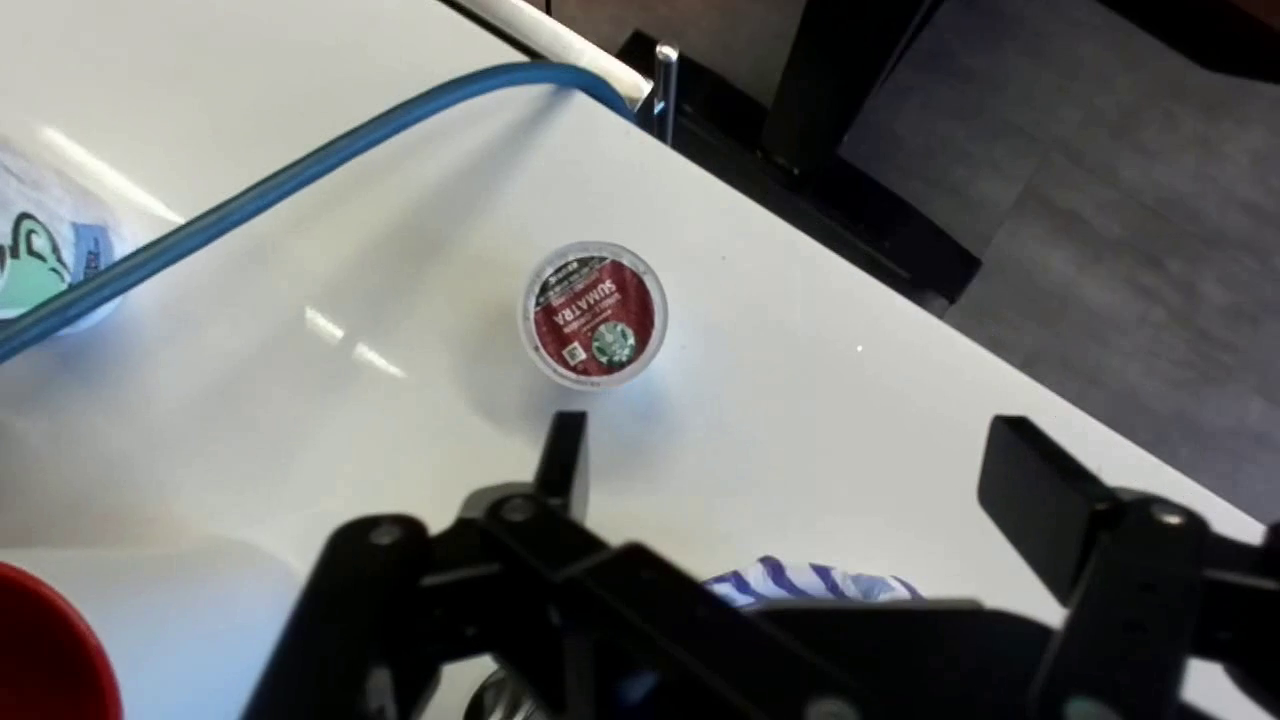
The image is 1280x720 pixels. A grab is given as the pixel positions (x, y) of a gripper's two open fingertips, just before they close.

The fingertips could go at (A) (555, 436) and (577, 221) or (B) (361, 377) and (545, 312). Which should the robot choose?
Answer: A

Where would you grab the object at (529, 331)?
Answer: [[507, 363], [689, 296]]

